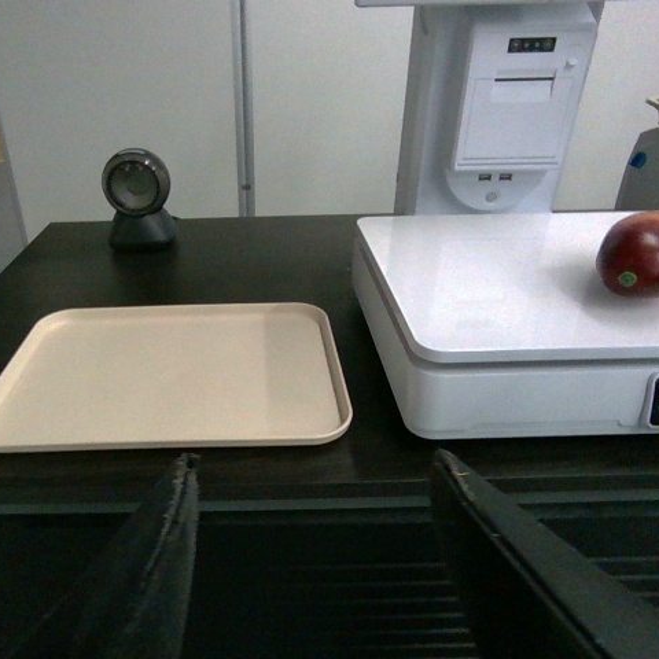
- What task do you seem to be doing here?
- I seem to be handling a piece of produce at a weighing scale, perhaps to weigh it or move it to or from the tray.
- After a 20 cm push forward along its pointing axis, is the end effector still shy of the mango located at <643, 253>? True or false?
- True
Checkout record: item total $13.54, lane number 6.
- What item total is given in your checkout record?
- The item total is $13.54.
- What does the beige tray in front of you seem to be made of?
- The beige tray seems to be made of plastic.
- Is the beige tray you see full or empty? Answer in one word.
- Empty
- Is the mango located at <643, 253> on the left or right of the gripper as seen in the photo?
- In this image, the mango located at <643, 253> sits on the gripper's right.
